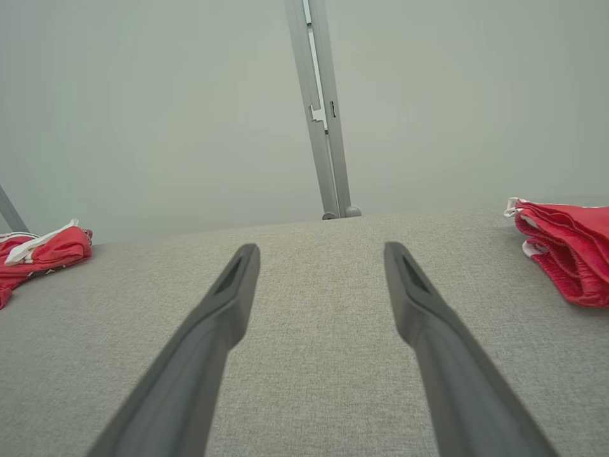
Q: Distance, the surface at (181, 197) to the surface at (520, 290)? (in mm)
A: Just about 682 mm.
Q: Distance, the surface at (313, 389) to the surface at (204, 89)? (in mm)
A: Just about 600 mm.
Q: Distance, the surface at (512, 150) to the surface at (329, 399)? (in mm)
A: Just about 574 mm.
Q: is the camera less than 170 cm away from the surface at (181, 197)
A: Yes
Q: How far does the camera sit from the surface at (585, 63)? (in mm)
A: 493 mm, roughly.
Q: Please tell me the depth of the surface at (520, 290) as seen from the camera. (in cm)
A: 26.9 cm or so.
